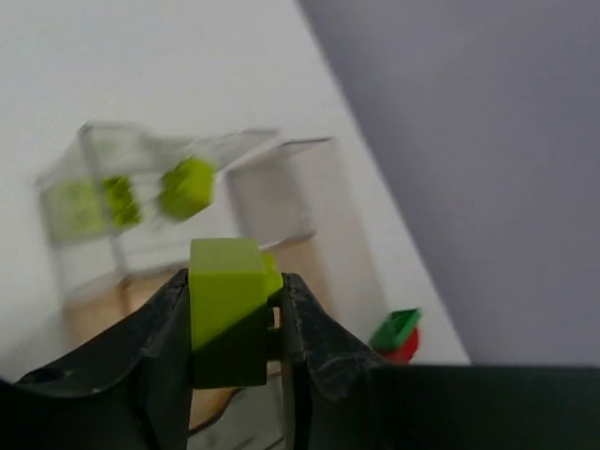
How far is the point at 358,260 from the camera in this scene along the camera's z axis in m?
0.454

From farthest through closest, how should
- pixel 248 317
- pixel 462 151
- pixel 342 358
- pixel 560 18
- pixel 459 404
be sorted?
pixel 462 151
pixel 560 18
pixel 248 317
pixel 342 358
pixel 459 404

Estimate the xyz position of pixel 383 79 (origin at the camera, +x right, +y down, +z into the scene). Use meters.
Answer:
(0.098, -0.173, 0.614)

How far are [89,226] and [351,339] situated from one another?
191mm

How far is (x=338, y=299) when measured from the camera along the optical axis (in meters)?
0.458

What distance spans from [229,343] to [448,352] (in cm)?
56.5

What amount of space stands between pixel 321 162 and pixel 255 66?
0.383 ft

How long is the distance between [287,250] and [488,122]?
336 millimetres

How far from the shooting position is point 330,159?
434 millimetres

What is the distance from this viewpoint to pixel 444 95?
59.3 centimetres

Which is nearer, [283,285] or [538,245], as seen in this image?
[283,285]

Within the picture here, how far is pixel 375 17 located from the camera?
1.924 ft

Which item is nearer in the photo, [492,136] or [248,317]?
[248,317]

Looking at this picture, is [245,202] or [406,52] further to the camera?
[406,52]

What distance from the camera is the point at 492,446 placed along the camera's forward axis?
0.102 feet

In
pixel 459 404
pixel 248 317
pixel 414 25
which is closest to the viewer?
pixel 459 404

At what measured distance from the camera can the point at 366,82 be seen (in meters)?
0.624

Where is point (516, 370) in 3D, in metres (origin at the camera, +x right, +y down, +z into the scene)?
(0.014, 0.010, 0.035)

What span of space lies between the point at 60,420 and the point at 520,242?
2.147 ft

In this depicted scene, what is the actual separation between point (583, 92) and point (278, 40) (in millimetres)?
314

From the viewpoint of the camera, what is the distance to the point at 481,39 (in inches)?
21.70

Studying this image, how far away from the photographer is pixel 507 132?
583 mm

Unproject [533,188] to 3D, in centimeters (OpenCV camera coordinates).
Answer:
(26.5, -4.2, 60.0)
